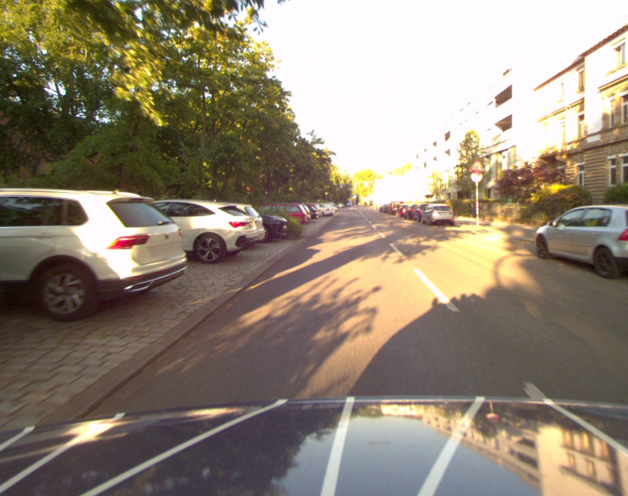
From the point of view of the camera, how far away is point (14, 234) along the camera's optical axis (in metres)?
5.11

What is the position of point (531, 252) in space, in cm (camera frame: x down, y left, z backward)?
(15, -705, -1176)

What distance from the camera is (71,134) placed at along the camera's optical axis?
2364 centimetres

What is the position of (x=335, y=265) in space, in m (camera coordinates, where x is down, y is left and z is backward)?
(0.44, -0.64, -10.20)

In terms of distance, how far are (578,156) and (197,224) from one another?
28872 millimetres

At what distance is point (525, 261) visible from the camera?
389 inches

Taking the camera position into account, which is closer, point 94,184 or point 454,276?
point 454,276

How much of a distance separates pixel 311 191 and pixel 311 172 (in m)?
22.2

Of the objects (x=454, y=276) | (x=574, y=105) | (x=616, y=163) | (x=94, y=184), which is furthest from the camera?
(x=574, y=105)

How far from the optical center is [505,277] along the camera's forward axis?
7.93m

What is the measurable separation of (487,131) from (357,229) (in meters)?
28.2

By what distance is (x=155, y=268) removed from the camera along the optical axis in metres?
5.67

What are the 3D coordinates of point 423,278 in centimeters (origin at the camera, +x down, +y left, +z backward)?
(63, -238, -804)

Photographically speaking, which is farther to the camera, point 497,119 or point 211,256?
point 497,119

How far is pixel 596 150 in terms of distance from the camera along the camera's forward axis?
77.7 ft

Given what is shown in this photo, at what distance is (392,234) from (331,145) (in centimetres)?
3226

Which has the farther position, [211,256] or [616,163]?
[616,163]

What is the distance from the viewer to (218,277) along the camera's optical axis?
8904 mm

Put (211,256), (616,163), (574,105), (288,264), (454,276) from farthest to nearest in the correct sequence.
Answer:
(574,105)
(616,163)
(288,264)
(211,256)
(454,276)

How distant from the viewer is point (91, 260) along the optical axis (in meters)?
5.01

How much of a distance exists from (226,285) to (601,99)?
90.5 ft

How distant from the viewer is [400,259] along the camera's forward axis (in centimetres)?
1049

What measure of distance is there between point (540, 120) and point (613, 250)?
31.3 meters
